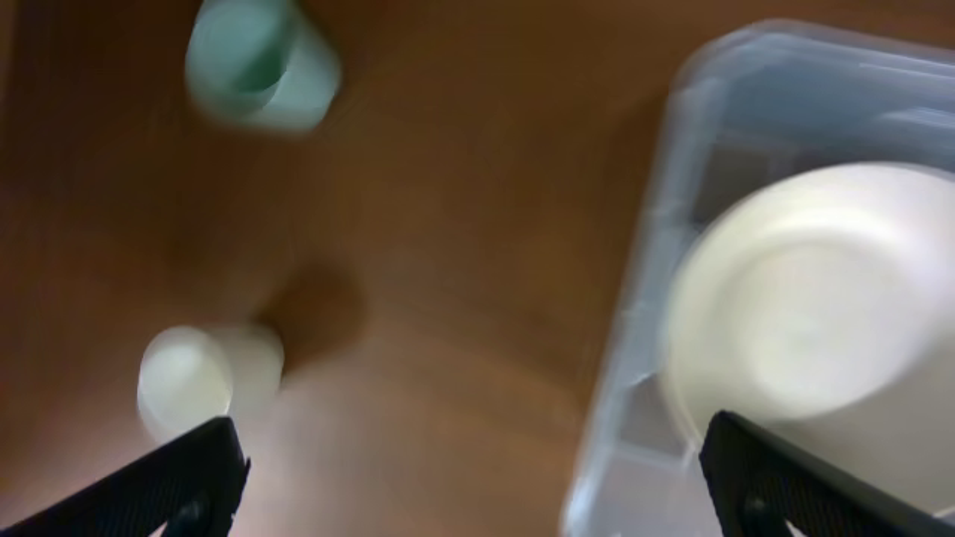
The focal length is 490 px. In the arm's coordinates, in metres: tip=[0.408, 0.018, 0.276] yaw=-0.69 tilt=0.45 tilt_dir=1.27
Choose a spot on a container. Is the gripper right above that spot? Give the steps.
Container: at (800, 97)
Where the gripper would land: (544, 299)
Offset right in the picture ≈ 0.137 m
Offset up in the picture ≈ 0.121 m
Picture right, in the arm's axes = (cos(yaw), sin(yaw)) = (cos(-0.69), sin(-0.69)) = (0.771, -0.637)
Picture up, in the arm's axes = (-sin(yaw), cos(yaw)) = (0.637, 0.771)
Move = offset right × picture right + offset up × picture up = 0.137 × (0.771, -0.637) + 0.121 × (0.637, 0.771) = (0.183, 0.006) m
Target = tip + move = (0.408, 0.018) + (0.183, 0.006) = (0.591, 0.024) m
Distance to move = √(0.183² + 0.006²) = 0.183 m
Lined up (within 0.02 m)? 0.183 ≥ 0.02, so no
